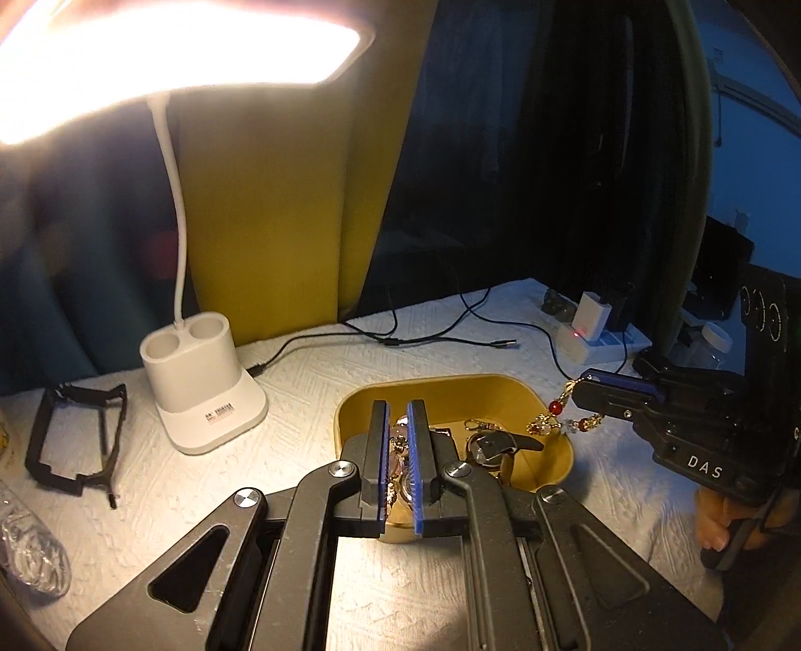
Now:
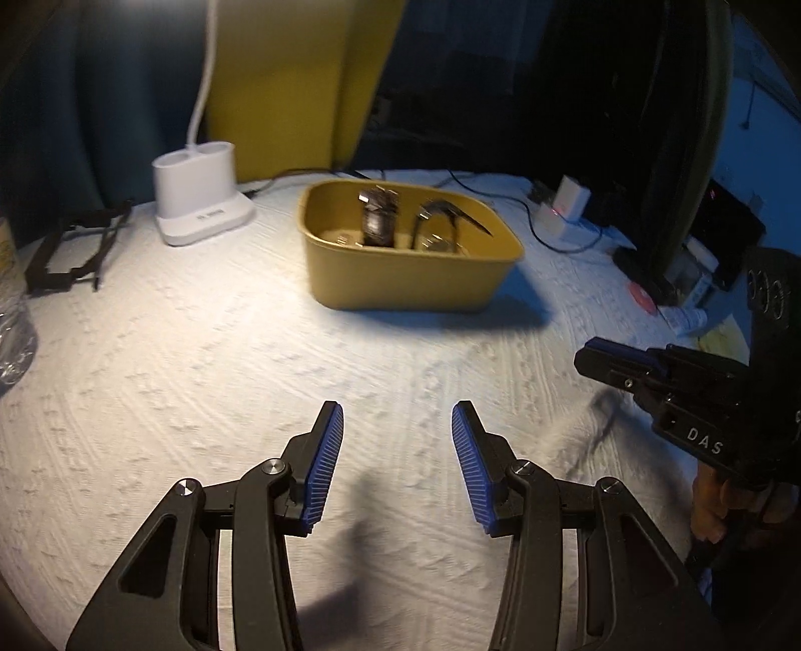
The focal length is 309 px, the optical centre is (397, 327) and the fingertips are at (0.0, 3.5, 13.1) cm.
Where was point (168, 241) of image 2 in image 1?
[179, 448]
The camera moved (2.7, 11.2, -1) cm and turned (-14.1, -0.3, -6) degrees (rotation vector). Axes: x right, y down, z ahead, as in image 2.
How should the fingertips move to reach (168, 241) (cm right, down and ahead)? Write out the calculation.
In image 1: (179, 448)
Lens distortion: too large to triangulate
Estimated depth ≈ 22.3 cm
Right of the camera ≈ -21.5 cm
Down from the camera ≈ -8.1 cm
From the fingertips = (right, down, depth) - fingertips = (-21.5, -8.1, 22.3) - (0.0, 3.5, 13.1) = (-21.5, -11.6, 9.2) cm
Between the fingers? no
